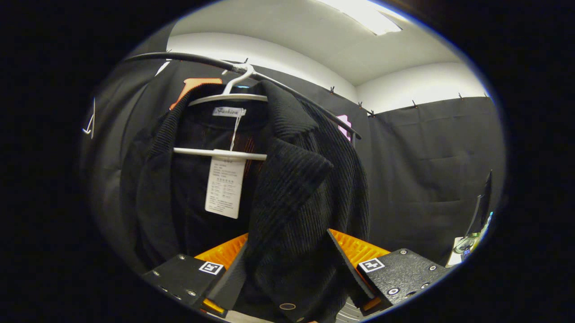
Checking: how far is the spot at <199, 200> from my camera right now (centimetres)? It's roughly 17.9 centimetres from the lens.
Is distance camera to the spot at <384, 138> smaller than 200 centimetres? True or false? True.
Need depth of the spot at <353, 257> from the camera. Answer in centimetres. Roughly 8.0 centimetres.
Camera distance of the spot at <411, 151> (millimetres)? It's 929 millimetres away.
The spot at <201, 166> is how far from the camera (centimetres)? The camera is 18.2 centimetres from the spot at <201, 166>.
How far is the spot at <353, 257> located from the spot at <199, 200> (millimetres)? It's about 209 millimetres.
